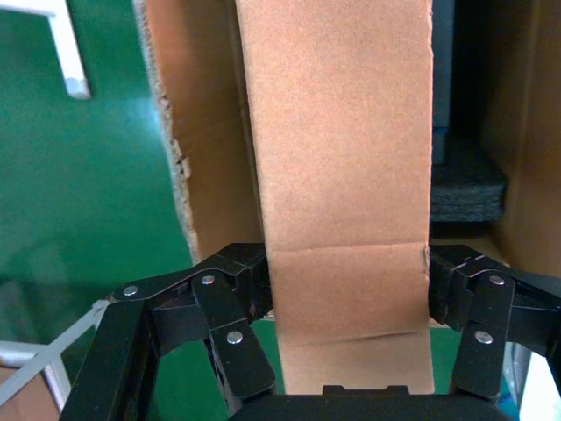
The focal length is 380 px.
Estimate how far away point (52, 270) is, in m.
1.749
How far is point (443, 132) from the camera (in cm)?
45.6
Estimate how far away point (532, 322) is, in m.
0.111
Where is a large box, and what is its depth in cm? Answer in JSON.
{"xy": [556, 132], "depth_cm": 30.8}
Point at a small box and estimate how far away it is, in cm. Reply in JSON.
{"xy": [345, 157], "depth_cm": 12.0}
